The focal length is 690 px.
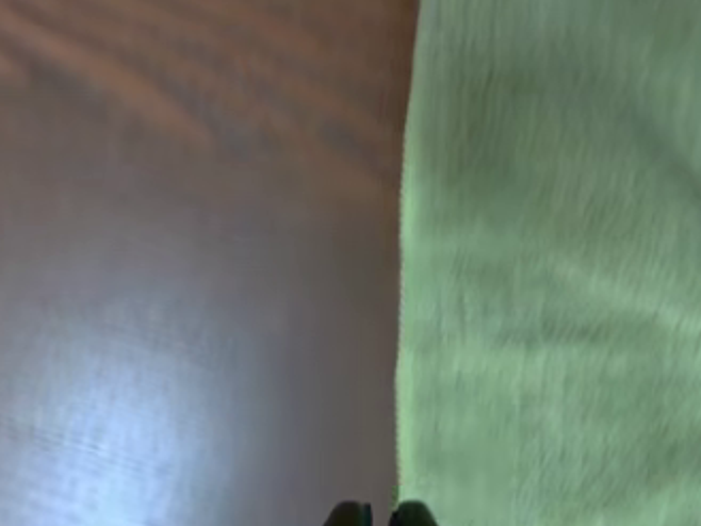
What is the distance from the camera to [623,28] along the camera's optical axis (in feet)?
0.733

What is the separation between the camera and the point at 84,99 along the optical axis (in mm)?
218

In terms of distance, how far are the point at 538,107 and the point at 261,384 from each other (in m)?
0.128

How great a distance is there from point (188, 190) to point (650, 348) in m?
0.164

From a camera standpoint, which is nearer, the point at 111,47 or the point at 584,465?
the point at 111,47

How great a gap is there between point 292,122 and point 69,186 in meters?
0.073

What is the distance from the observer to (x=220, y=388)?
0.753 feet

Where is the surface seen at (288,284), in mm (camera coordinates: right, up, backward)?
(-20, -7, -227)

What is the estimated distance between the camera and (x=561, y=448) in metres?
0.237

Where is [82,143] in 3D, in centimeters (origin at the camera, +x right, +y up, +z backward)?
(-8.3, 3.7, -22.0)

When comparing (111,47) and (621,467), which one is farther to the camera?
(621,467)

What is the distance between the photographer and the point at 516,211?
228mm

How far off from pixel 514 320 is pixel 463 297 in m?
0.019

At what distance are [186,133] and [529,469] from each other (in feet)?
0.529

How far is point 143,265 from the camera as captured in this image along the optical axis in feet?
0.735

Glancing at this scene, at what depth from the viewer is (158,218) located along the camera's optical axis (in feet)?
0.731

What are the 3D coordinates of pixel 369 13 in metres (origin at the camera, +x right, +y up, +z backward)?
(0.006, 0.078, -0.220)

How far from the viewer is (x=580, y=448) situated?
0.778 feet

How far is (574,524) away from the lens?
240 millimetres

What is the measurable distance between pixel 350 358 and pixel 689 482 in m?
0.131
